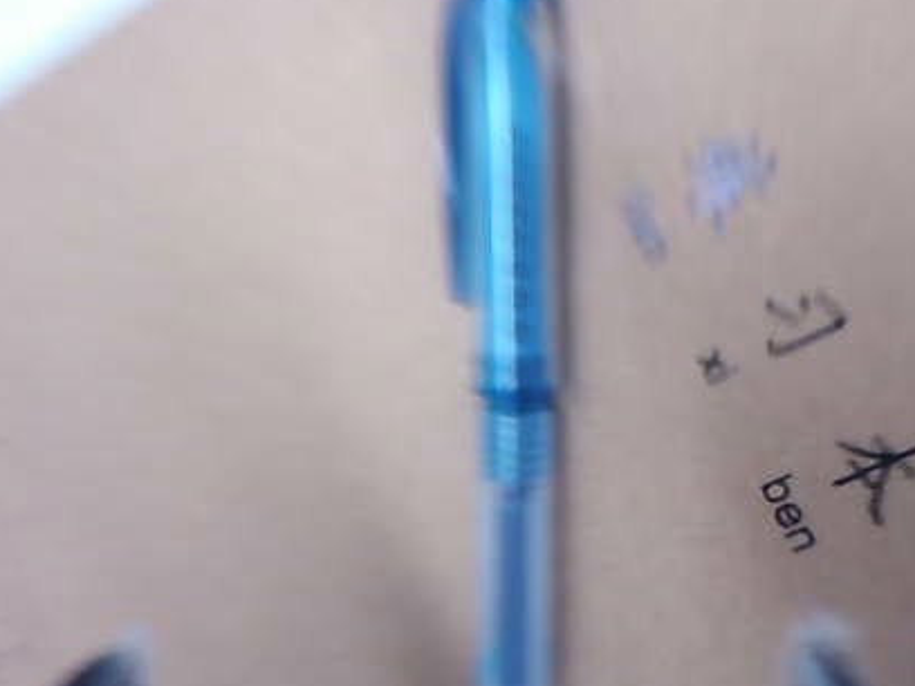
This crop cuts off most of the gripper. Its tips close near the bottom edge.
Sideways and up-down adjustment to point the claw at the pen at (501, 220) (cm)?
0.2cm right and 1.5cm up

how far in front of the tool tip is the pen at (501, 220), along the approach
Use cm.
5.9cm

